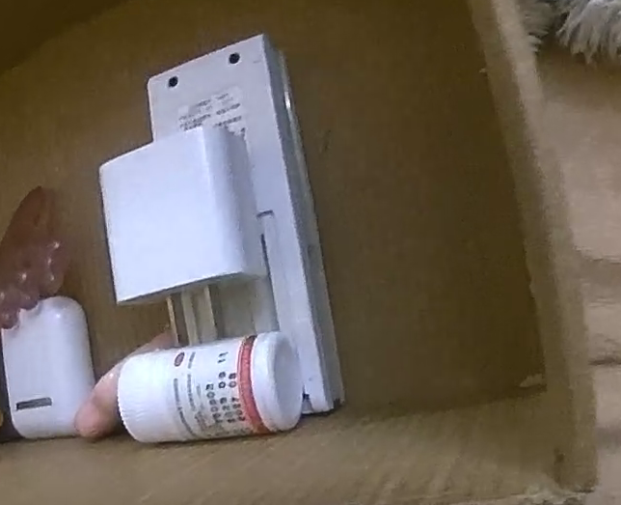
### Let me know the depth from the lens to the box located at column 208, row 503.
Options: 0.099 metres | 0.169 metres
0.099 metres

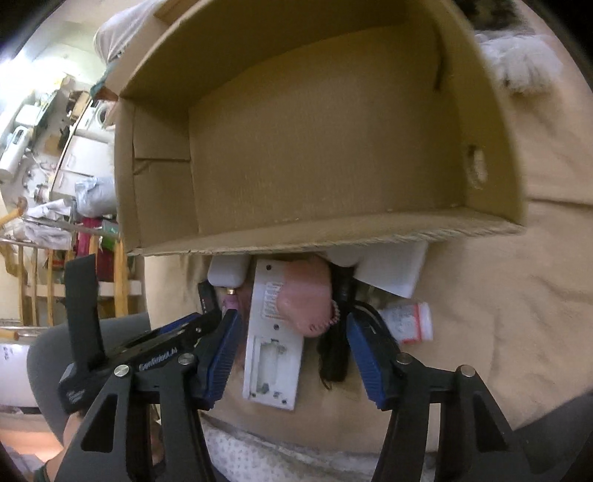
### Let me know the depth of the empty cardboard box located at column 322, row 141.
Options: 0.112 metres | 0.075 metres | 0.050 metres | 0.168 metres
0.168 metres

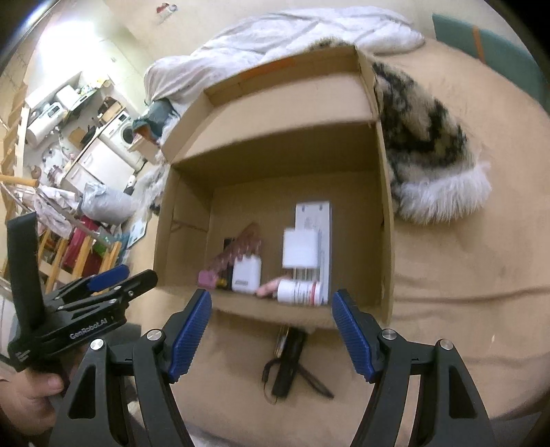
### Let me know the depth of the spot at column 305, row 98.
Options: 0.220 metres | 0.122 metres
0.220 metres

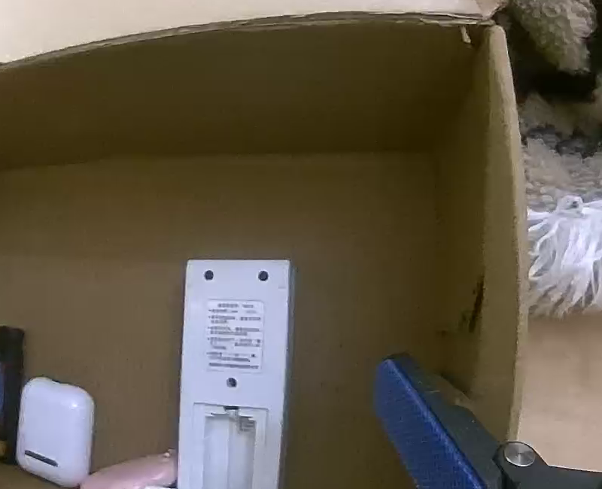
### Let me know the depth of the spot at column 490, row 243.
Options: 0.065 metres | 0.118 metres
0.118 metres

